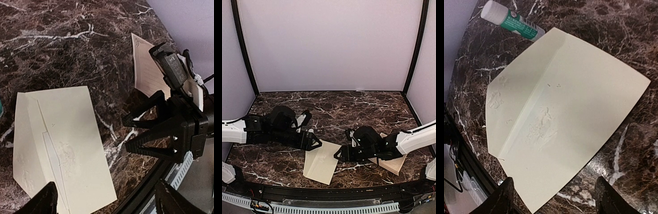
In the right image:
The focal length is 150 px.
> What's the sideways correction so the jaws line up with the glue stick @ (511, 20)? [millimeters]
left 50 mm
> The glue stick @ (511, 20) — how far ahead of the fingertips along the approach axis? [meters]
around 0.118 m
